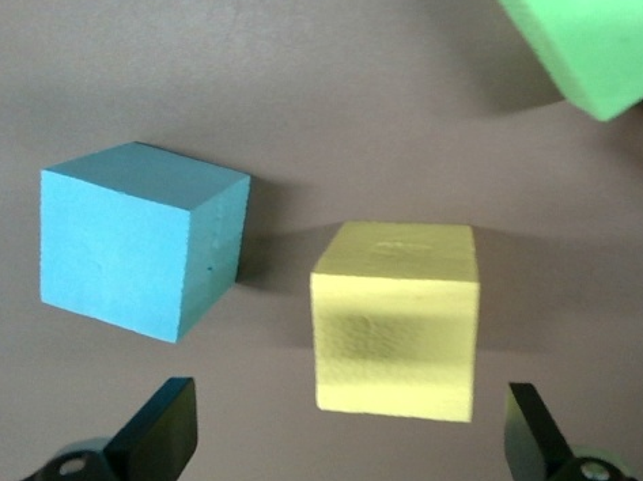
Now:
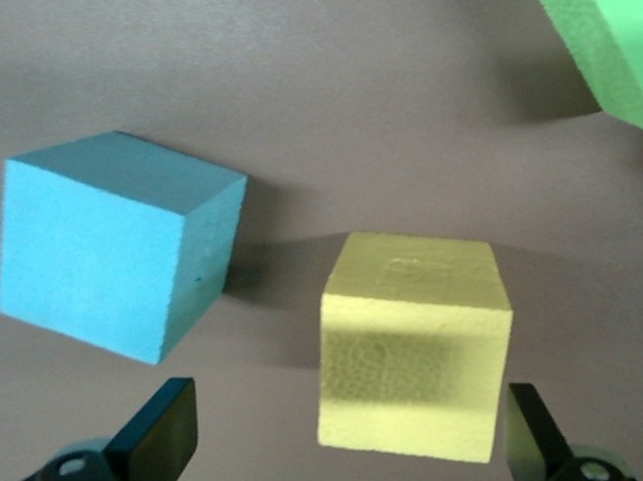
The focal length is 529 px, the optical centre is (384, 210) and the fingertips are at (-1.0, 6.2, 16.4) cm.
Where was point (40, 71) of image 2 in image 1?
[67, 93]
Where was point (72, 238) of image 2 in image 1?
[99, 235]
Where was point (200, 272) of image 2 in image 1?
[211, 262]
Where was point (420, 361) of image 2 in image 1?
[400, 331]
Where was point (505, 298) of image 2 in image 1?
[475, 271]
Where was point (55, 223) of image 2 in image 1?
[84, 223]
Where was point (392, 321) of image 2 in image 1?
[373, 295]
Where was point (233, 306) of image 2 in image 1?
[245, 293]
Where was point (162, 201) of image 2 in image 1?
[172, 200]
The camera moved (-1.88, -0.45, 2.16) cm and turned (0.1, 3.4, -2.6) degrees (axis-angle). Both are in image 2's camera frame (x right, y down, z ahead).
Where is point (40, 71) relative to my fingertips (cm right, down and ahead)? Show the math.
Same point in image 1: (67, 93)
Lens distortion: small
Without the rotation = (67, 93) rotated by (-0.1, -3.4, 2.6) degrees = (29, 74)
Disparity in x = 29 − 40 = -11 px
Pixels from centre = 29 − 384 = -355 px
Depth = (focal length × move right − pixels from centre × move ahead) ÷ disparity = (529 × (-1.88) − (-355) × 2.16) ÷ (-11) = (-994.52 − (-766.8)) ÷ (-11) = -227.72 ÷ (-11) = 20.7 cm
Right of the camera ≈ -13.7 cm
Down from the camera ≈ -5.5 cm
From the fingertips = (right, down, depth) − fingertips = (-13.7, -5.5, 20.7) − (-1.0, 6.2, 16.4) = (-12.7, -11.7, 4.3) cm
If I closed now, would that point be between the fingertips? no
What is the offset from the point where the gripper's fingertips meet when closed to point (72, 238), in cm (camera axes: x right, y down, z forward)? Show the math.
Same point in image 1: (99, 235)
Lens distortion: small
Without the rotation = (99, 235) rotated by (-0.1, -3.4, 2.6) degrees = (56, 223)
Disparity in x = 56 − 72 = -16 px
Pixels from centre = 56 − 384 = -328 px
Depth = (focal length × move right − pixels from centre × move ahead) ÷ disparity = (529 × (-1.88) − (-328) × 2.16) ÷ (-16) = (-994.52 − (-708.48)) ÷ (-16) = -286.04 ÷ (-16) = 17.9 cm
Right of the camera ≈ -10.7 cm
Down from the camera ≈ 0.9 cm
From the fingertips = (right, down, depth) − fingertips = (-10.7, 0.9, 17.9) − (-1.0, 6.2, 16.4) = (-9.7, -5.3, 1.5) cm
If I closed now, would that point be between the fingertips? no
